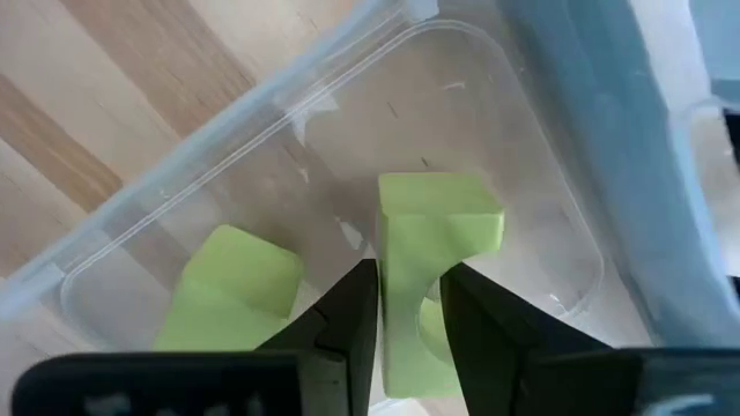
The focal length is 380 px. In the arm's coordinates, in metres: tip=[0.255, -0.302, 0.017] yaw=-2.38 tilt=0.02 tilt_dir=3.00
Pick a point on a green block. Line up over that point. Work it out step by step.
Green block: at (443, 213)
Spot straight below the gripper: (414, 272)
Offset right in the picture: about 0.005 m
Offset up in the picture: about 0.024 m
Picture right, in the arm's axes = (cos(yaw), sin(yaw)) = (cos(-2.38), sin(-2.38)) = (-0.724, -0.690)
Picture up, in the arm's axes = (-sin(yaw), cos(yaw)) = (0.690, -0.724)
Move = offset right * picture right + offset up * picture up = 0.005 * (-0.724, -0.690) + 0.024 * (0.690, -0.724) = (0.013, -0.021) m
Target = tip + move = (0.255, -0.302) + (0.013, -0.021) = (0.268, -0.323) m
Distance to move = sqrt(0.013^2 + (-0.021)^2) = 0.025 m
Lined up before the move (within 0.02 m)? 0.025 >= 0.02, so no
